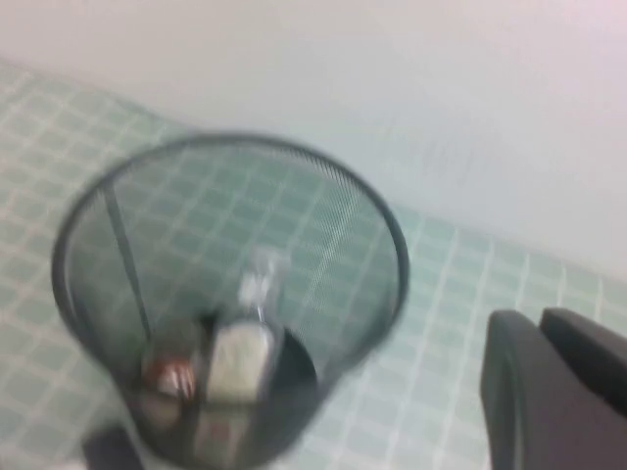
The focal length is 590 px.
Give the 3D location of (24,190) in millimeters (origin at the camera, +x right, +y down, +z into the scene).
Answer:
(-365, -73, 762)

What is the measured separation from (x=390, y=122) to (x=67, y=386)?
454 mm

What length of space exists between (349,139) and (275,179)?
14.1 centimetres

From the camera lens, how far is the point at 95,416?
0.59m

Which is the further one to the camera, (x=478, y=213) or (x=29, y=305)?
(x=478, y=213)

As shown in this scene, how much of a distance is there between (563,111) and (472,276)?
240mm

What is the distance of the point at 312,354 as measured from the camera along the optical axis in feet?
2.17

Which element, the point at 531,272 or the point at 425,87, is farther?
the point at 531,272

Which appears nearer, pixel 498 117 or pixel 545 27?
pixel 545 27

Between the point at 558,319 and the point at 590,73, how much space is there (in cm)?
54.4

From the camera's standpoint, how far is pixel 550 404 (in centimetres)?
7.7

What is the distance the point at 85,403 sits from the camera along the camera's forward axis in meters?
0.60

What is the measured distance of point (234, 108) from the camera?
0.77 metres

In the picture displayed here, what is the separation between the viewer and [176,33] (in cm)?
71.4

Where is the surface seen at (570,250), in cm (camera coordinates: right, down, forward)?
(32.2, 0.3, 74.5)

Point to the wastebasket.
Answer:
[99,196]

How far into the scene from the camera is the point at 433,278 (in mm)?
756

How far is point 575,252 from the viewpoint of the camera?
0.74 metres
